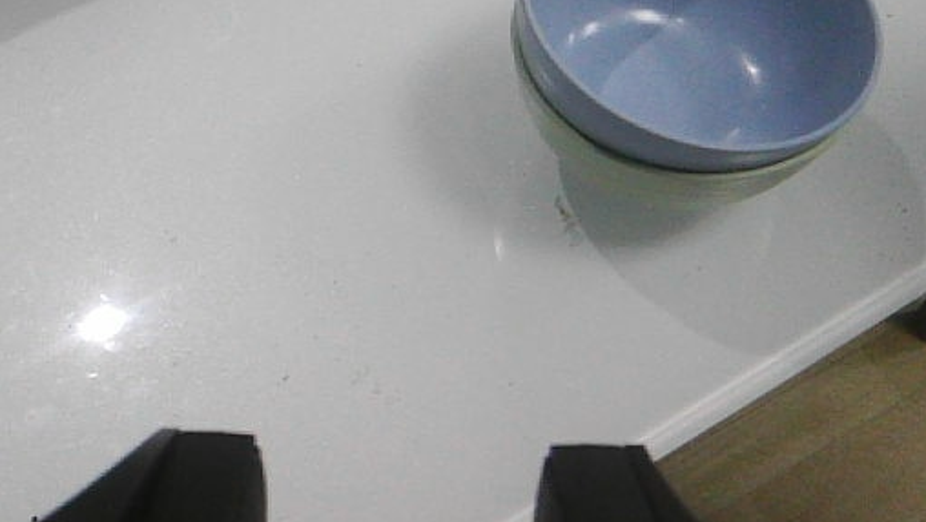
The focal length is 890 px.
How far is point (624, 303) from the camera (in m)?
0.350
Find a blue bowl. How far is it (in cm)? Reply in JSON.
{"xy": [695, 31], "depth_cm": 38.1}
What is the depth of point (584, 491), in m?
0.102
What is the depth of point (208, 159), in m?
0.390
